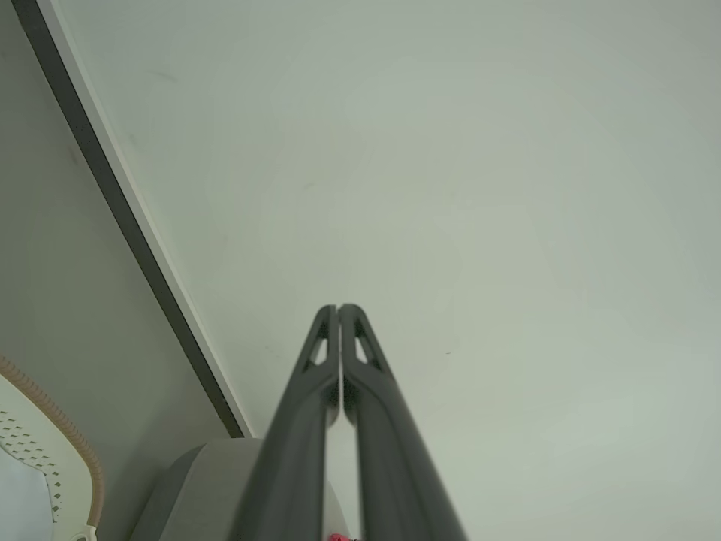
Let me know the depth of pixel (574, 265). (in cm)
68.1 centimetres
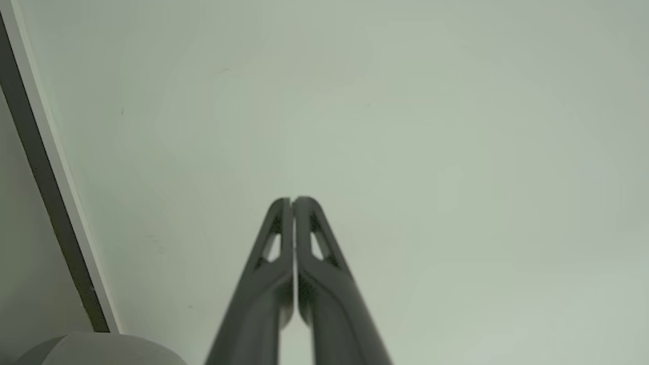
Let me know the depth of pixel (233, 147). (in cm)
66.6 centimetres
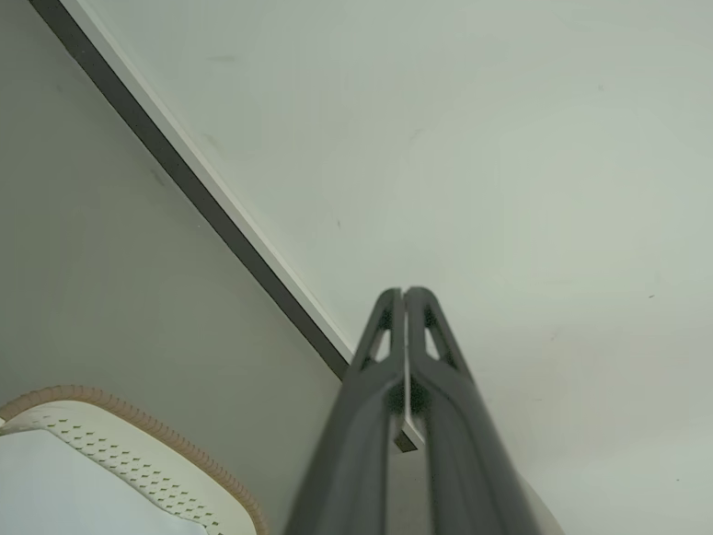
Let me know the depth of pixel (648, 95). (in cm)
51.7 centimetres
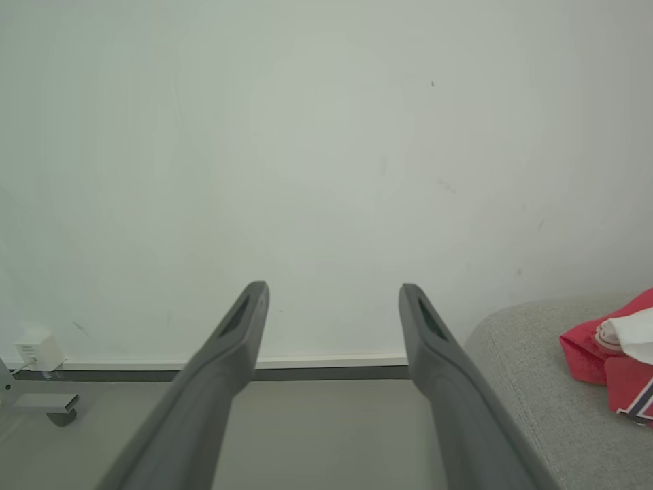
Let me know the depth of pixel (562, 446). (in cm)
22.1 centimetres
